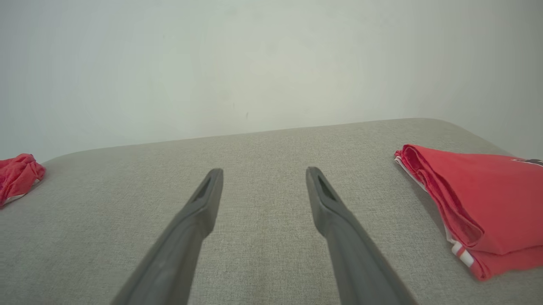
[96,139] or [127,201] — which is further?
[96,139]

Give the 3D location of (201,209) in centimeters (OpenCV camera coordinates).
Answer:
(-2.8, 1.6, 8.2)

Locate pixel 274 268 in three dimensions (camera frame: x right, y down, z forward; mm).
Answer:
(2, 94, 192)

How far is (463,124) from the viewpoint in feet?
1.955

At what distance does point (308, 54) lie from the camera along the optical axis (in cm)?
53.9

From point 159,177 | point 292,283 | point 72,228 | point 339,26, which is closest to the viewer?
point 292,283

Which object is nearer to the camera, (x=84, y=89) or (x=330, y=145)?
(x=330, y=145)

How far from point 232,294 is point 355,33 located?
0.606 metres

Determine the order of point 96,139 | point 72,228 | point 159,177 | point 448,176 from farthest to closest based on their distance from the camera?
point 96,139 → point 159,177 → point 72,228 → point 448,176

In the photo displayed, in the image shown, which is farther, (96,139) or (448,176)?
(96,139)

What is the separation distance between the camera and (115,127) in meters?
0.678

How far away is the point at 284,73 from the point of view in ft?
1.857

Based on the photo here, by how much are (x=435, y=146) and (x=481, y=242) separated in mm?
220

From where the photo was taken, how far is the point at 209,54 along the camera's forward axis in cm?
55.5

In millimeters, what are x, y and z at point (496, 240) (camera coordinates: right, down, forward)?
(182, 59, 158)

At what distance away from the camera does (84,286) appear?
0.657 ft

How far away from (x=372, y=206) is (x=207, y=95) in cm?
54.8

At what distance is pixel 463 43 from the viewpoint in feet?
1.633

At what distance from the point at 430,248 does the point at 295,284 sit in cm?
12.8

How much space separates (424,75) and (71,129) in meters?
1.119

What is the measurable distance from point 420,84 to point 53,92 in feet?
3.646

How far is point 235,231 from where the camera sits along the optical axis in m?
0.228

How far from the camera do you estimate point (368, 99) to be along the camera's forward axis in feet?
1.915
